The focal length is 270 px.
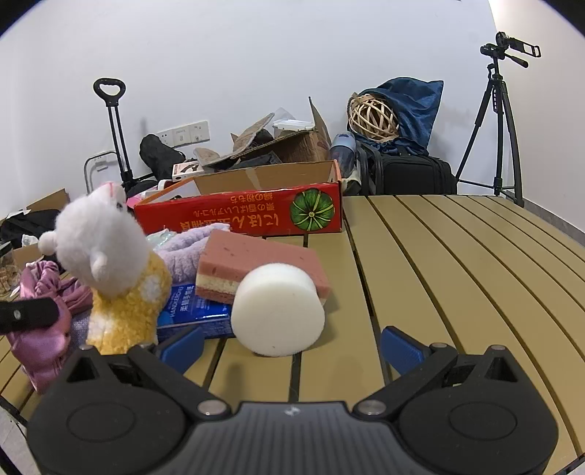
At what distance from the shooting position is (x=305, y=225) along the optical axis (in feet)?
1.205

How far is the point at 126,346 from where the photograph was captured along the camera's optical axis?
15.1 centimetres

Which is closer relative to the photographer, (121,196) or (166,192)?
(121,196)

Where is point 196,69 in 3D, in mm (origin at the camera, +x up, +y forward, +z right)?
(834, 892, -418)

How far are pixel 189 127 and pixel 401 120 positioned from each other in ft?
2.811

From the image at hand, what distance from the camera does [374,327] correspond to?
0.204 metres

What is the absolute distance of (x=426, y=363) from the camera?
7.4cm

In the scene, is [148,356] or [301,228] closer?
[148,356]

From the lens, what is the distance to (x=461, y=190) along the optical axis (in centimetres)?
101.5

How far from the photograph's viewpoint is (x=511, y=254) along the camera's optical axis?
0.875 ft

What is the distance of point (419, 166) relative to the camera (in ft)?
2.213

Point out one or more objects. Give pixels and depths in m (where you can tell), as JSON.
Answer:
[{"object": "pink sponge", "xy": [256, 263]}, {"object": "white foam puck", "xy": [278, 311], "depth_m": 0.168}, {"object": "white plush toy", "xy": [106, 256], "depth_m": 0.121}, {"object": "red cardboard box", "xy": [241, 216], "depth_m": 0.371}]

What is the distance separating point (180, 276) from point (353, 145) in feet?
2.017

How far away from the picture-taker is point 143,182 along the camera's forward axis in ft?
2.758

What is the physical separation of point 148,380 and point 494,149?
1.442m

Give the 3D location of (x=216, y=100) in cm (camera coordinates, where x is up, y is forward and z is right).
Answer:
(68.4, 96.2, -32.3)

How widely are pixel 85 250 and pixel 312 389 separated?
0.154 m

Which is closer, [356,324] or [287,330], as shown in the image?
[287,330]
